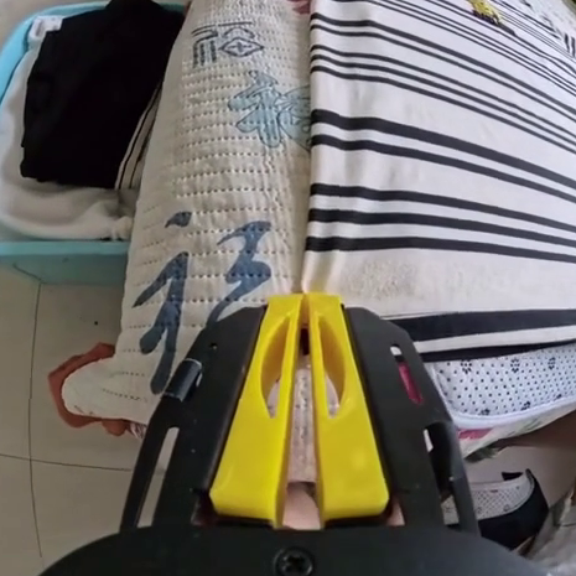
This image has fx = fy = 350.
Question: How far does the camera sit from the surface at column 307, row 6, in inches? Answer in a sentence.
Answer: The distance from the camera to the surface at column 307, row 6 is 11.2 inches.

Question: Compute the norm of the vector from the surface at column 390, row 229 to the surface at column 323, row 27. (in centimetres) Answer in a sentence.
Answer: The surface at column 323, row 27 lies at a distance from the surface at column 390, row 229 of about 21.0 centimetres.

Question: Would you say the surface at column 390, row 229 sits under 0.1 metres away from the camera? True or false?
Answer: false

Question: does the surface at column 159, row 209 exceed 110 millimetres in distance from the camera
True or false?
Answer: true

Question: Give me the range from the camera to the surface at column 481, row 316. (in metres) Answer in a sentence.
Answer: Seen from the camera, the surface at column 481, row 316 lies at a depth of 0.186 metres.

